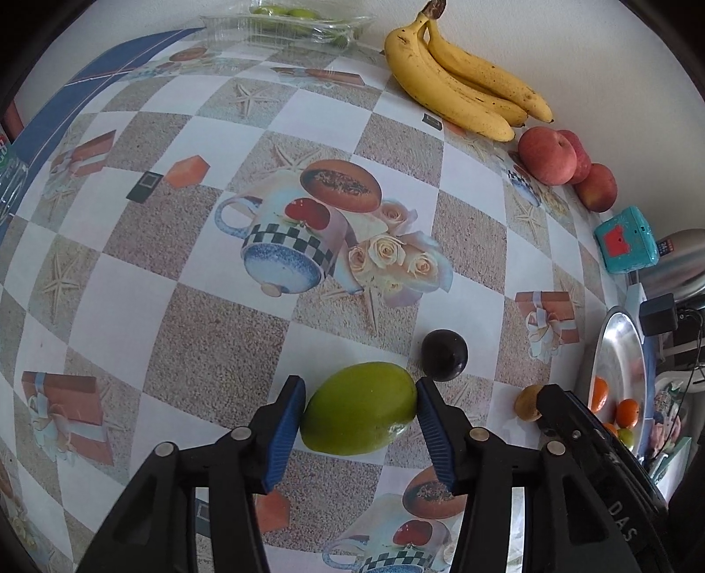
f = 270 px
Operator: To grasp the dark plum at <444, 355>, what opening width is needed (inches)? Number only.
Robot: 1.0
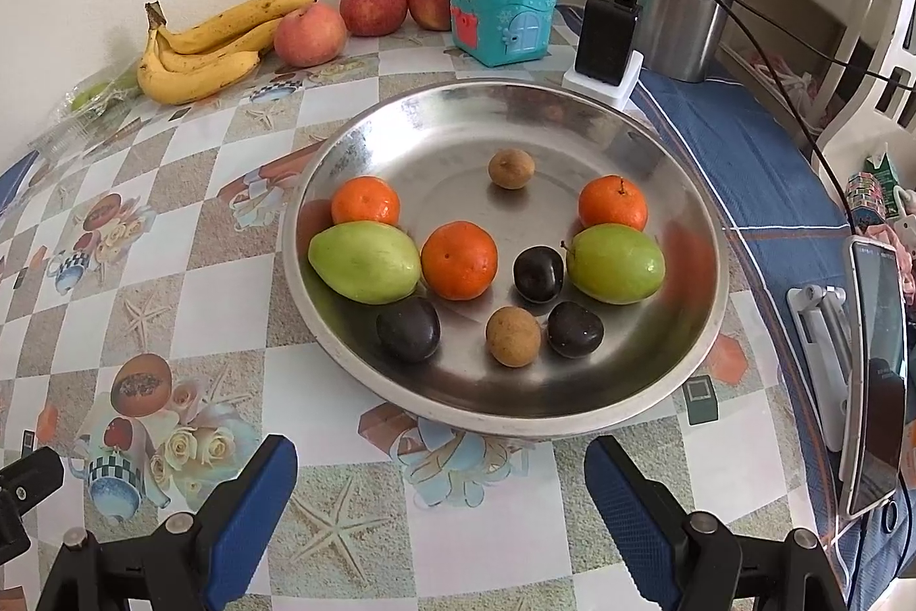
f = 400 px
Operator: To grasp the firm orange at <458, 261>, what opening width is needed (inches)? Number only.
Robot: 1.4
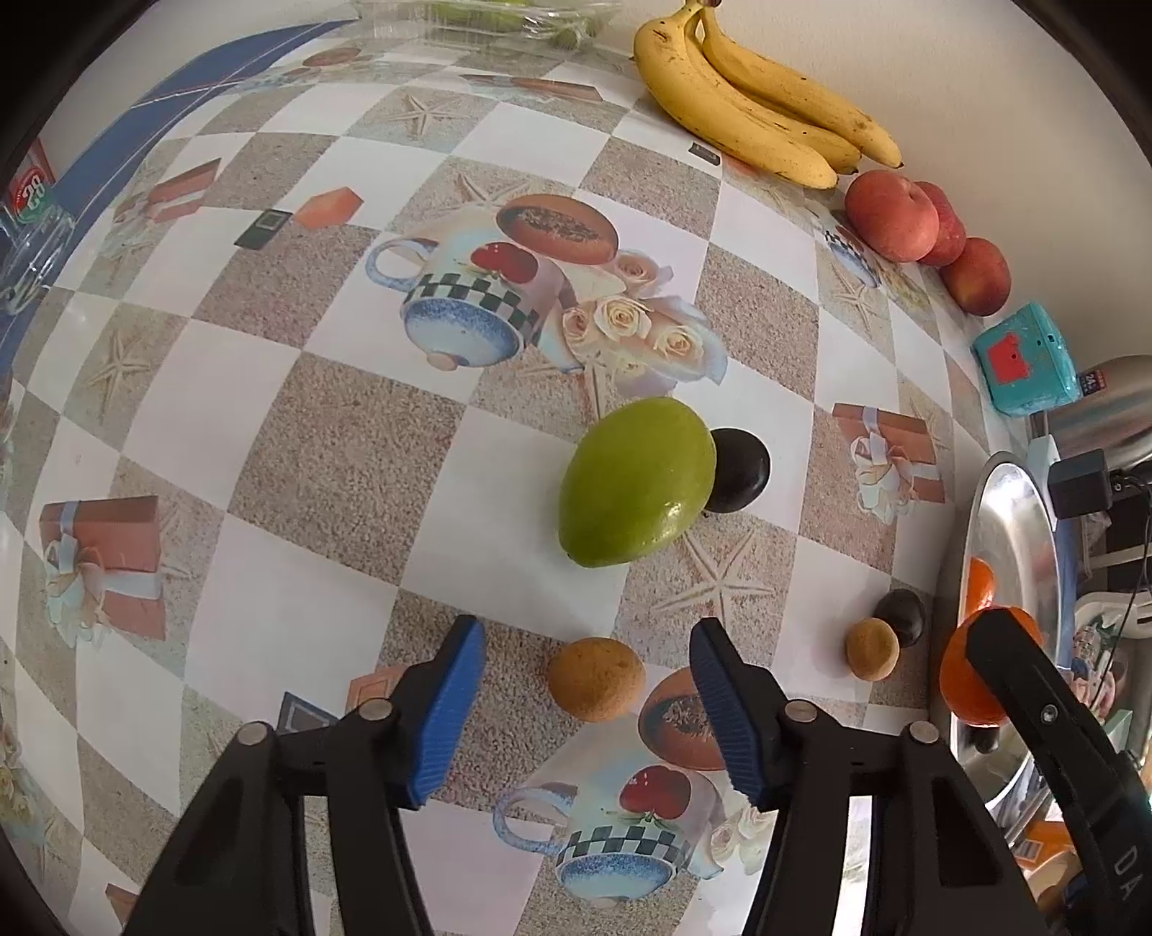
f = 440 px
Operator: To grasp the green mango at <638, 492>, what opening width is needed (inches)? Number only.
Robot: 2.0
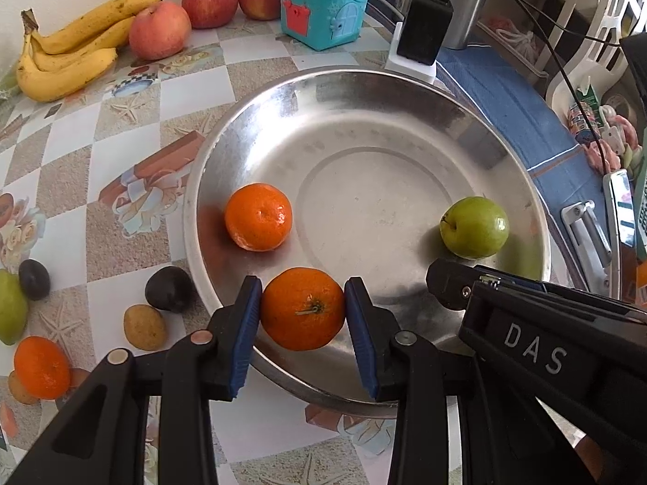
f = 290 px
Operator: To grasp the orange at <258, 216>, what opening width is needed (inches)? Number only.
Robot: 1.4
